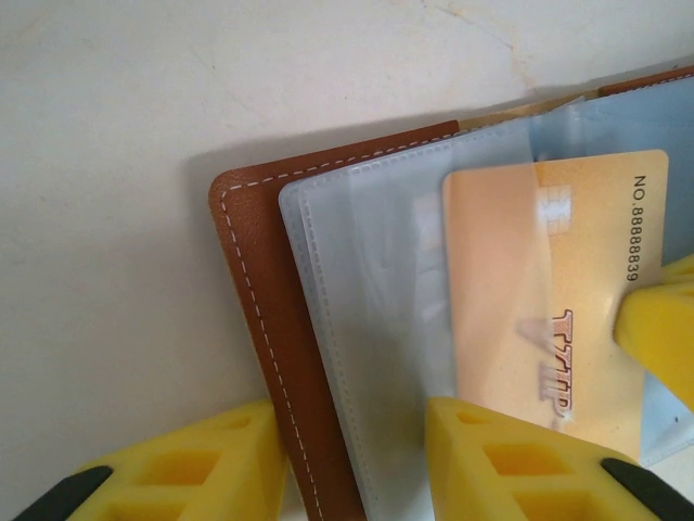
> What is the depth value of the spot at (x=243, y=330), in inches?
Depth: 3.5 in.
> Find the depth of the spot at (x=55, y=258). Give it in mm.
Its depth is about 77 mm.
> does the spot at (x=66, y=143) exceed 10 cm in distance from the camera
no
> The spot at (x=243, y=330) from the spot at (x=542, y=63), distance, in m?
Estimated: 0.098 m.
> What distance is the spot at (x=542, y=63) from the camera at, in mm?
Approximately 107 mm.
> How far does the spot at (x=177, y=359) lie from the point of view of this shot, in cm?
It's 8.5 cm away.
